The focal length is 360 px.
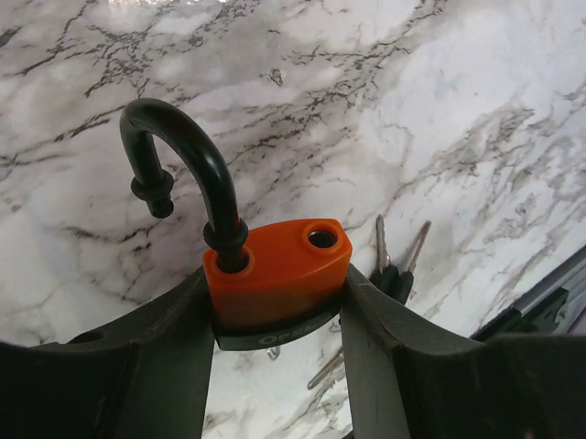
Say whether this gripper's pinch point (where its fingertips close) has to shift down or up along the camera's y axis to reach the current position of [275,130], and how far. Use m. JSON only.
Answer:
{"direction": "up", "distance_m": 0.057}

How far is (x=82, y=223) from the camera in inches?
4.81

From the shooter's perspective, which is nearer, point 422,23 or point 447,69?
point 422,23

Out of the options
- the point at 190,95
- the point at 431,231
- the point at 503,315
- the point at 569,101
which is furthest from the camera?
the point at 503,315

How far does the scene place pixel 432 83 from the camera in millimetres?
186

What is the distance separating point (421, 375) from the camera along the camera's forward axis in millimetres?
49

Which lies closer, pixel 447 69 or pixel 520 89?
pixel 447 69

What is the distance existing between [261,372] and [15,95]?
0.552 feet

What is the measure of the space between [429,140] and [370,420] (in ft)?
0.54

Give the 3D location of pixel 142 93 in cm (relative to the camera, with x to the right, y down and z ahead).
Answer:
(-5.0, -4.3, 11.7)

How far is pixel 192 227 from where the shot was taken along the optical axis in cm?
14.5

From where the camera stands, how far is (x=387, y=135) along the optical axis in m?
0.18

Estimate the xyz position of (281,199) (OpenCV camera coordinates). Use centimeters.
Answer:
(-0.6, -1.1, 16.3)

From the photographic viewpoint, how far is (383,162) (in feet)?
0.62

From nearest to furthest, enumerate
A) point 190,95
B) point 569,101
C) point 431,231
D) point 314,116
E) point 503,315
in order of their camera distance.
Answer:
point 190,95
point 314,116
point 431,231
point 569,101
point 503,315

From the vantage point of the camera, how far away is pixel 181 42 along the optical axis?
0.384 ft

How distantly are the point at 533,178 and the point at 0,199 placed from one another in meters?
0.34

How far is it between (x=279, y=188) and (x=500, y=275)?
264 millimetres

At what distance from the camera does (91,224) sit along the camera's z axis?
0.406 feet

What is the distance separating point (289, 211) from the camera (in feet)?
0.55

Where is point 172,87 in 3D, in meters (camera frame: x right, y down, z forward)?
(-0.042, -0.046, 0.121)

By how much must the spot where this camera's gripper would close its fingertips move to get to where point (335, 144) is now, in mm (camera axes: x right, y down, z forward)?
(25, -56, 18)

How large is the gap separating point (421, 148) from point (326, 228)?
123 millimetres

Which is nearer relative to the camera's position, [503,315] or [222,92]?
[222,92]

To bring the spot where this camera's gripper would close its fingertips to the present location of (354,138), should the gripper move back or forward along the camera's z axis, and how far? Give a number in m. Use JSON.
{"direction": "forward", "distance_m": 0.023}

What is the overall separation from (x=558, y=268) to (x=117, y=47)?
1.577 feet

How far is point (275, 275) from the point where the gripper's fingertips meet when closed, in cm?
5.5
